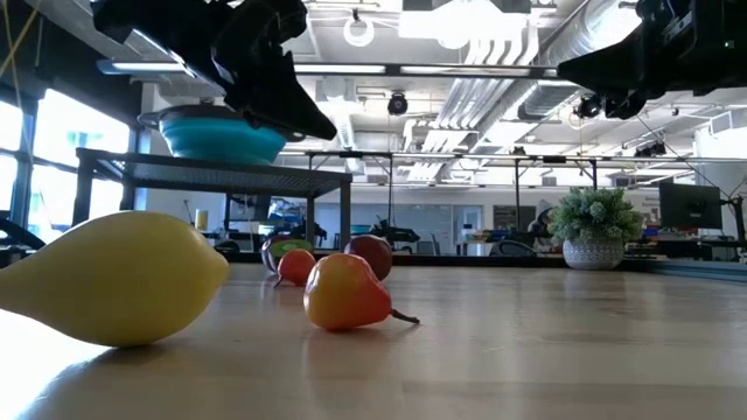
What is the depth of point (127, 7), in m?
0.309
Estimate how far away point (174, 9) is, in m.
0.306
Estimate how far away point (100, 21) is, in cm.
31.2
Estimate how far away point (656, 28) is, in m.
0.395
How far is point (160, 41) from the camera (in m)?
0.322
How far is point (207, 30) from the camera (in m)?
0.310
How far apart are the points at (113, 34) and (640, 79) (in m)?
0.476
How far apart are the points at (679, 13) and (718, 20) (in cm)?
8.7
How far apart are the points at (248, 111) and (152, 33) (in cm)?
10.7
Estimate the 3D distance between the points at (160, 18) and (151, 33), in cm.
1.9
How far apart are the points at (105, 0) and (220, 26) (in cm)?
14.1
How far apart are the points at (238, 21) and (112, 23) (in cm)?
14.8
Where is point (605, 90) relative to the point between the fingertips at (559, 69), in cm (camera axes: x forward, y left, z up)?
-0.2, -4.7, -2.3
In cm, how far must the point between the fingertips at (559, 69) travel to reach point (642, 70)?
7.4
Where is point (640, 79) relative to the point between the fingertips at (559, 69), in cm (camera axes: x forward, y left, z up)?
-4.2, -5.5, -2.6
